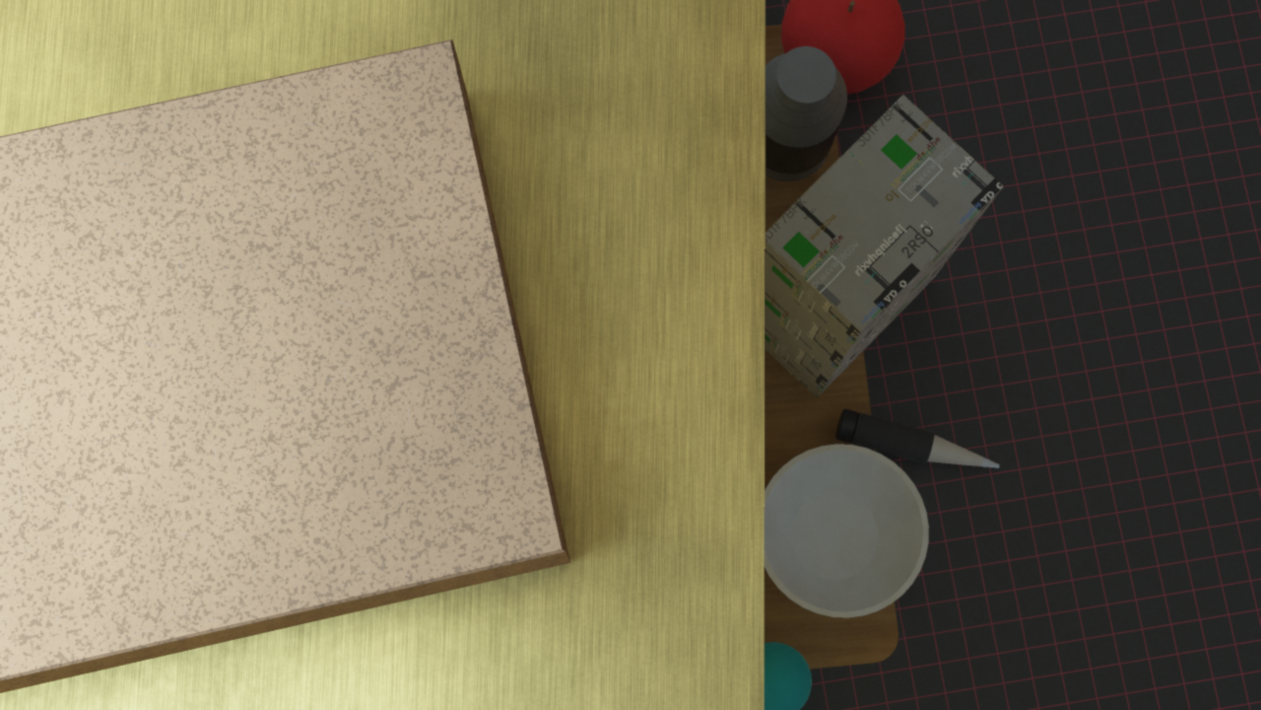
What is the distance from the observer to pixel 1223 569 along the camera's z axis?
36.29 inches

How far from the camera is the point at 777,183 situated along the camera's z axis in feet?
3.15

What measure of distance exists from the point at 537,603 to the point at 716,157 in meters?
0.14

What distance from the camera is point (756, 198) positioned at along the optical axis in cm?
50.9

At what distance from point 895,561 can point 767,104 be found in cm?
25.0

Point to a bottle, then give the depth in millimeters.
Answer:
(801, 112), 875 millimeters

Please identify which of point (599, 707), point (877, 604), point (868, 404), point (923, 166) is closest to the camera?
point (599, 707)

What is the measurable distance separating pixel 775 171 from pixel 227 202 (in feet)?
1.71

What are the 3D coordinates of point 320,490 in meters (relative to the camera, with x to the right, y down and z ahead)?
(-0.081, 0.036, 0.448)

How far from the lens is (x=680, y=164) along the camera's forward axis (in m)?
0.51

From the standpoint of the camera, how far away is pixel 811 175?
96.2 cm

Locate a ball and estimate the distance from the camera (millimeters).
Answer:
(784, 677), 871 millimeters

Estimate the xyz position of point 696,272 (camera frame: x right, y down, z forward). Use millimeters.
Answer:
(19, -24, 505)

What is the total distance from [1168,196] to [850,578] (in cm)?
28.2

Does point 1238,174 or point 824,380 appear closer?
point 824,380

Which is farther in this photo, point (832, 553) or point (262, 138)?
point (832, 553)

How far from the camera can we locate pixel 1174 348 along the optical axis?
0.94 m

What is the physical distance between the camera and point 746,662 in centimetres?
48.4

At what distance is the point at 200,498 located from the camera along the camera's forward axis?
448mm
